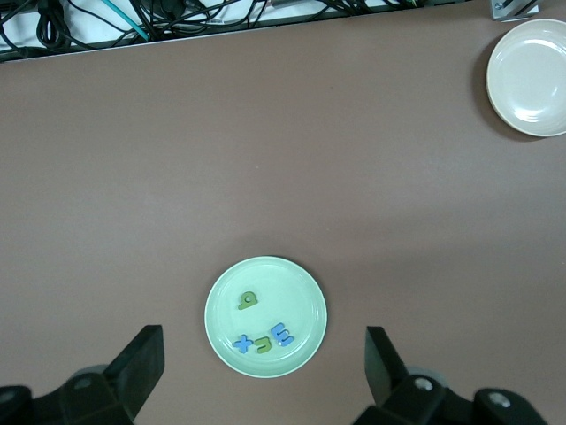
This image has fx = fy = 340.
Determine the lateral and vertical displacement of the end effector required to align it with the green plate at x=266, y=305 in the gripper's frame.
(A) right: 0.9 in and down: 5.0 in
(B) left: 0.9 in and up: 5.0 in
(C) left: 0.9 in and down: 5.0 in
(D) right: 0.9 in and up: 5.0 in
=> C
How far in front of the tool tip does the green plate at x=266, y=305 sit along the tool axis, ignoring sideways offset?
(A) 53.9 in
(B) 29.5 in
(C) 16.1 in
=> C
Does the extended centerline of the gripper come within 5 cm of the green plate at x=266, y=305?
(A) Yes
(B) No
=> B
